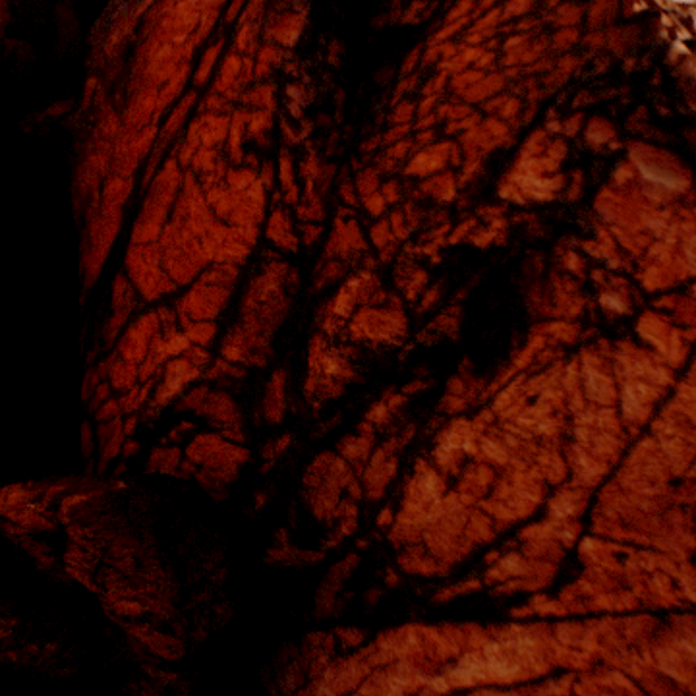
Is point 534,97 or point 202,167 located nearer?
point 534,97

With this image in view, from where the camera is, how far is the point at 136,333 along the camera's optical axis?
10878 mm

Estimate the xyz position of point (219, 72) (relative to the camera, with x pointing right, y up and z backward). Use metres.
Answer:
(-2.26, 4.79, -10.48)

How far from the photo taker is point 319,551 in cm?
1038

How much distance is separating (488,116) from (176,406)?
6538 millimetres

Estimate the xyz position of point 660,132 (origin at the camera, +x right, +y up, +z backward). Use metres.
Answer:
(3.93, 2.74, -7.98)

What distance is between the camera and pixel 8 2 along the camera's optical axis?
14.6 meters

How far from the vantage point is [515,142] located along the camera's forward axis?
822 centimetres

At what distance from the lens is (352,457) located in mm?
9842

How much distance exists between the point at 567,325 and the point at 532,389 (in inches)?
40.2

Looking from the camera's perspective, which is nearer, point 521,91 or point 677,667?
point 521,91

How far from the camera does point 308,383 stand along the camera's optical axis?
365 inches

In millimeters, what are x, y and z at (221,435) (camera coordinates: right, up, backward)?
(-2131, -1446, -10195)

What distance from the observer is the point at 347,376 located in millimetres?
9106

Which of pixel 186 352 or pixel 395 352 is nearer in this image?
pixel 395 352

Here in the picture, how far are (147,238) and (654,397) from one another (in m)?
8.59

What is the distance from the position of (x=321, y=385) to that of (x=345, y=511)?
2.21 meters

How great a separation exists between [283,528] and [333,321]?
3.70m

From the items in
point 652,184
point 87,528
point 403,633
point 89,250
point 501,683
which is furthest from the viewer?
point 89,250

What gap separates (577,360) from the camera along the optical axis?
846 cm

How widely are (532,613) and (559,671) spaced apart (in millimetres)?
837

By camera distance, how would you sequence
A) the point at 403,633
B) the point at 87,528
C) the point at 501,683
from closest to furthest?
the point at 87,528 < the point at 501,683 < the point at 403,633

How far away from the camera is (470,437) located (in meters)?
9.26
